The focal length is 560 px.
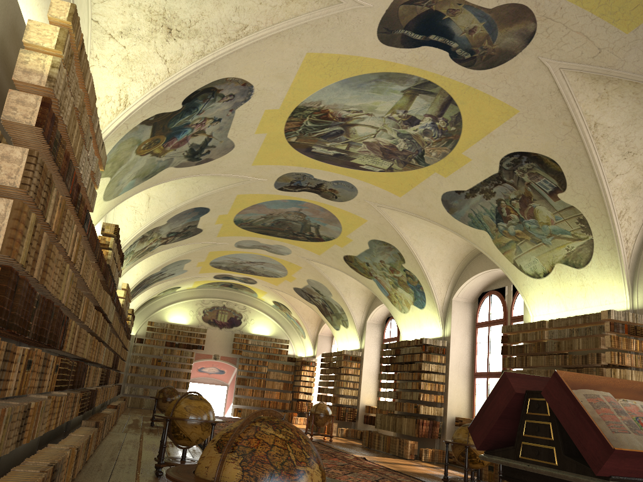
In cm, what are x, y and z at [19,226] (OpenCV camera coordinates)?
(-250, -21, 461)

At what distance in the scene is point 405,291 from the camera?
20342 mm

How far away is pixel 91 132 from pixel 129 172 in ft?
13.0

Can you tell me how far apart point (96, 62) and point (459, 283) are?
13.5 m

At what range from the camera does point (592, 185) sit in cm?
1115

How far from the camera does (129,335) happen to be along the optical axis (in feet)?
92.8

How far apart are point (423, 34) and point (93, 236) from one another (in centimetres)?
629

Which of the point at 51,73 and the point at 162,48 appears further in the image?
the point at 162,48

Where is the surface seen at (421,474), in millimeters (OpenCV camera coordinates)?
(2465, 5517, 13789)

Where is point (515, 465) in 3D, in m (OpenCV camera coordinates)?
(1.70, 1.87, 4.87)

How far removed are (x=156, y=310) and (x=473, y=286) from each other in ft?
68.9

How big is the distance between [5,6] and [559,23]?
739 cm

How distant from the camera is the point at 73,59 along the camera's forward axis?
17.7ft

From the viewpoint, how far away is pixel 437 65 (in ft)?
32.6

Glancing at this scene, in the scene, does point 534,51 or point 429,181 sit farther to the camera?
point 429,181

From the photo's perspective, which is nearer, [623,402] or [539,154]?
[623,402]

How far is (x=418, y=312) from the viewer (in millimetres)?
20233

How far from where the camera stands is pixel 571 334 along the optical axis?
11941mm

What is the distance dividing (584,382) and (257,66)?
7.33m

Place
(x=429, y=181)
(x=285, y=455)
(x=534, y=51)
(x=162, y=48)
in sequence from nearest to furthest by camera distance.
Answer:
(x=285, y=455)
(x=162, y=48)
(x=534, y=51)
(x=429, y=181)

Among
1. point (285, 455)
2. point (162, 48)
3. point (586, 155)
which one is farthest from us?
point (586, 155)

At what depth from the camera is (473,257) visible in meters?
18.0

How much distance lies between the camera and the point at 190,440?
9.70 metres
